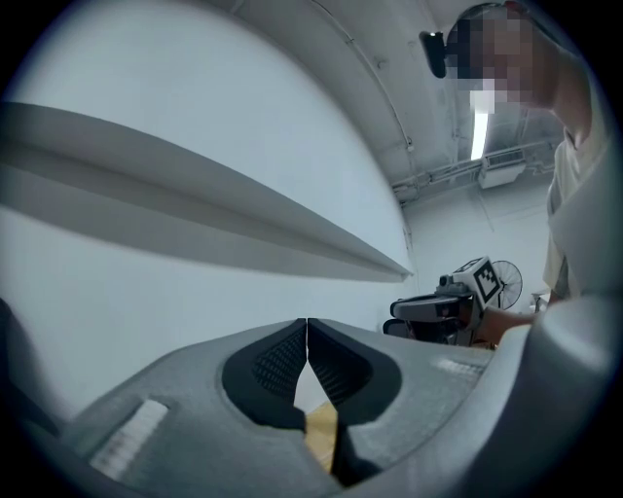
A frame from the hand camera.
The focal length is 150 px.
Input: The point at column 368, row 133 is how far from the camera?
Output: 154.4 cm or so.
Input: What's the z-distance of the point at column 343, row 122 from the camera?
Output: Its depth is about 100.7 cm.
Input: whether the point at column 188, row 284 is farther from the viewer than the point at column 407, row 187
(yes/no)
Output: No.
